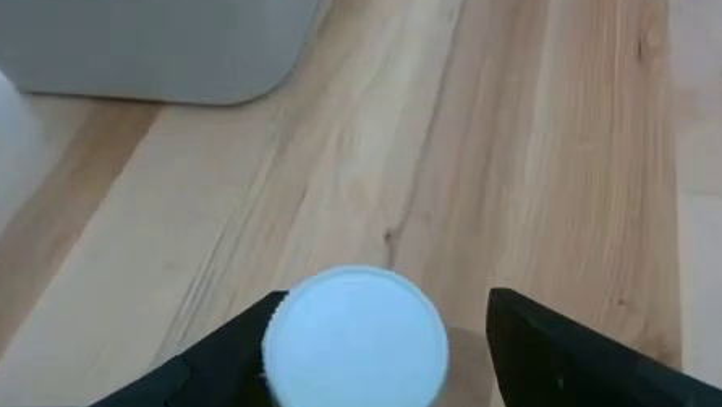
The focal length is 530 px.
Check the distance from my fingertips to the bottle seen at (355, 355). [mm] That's about 32 millimeters.
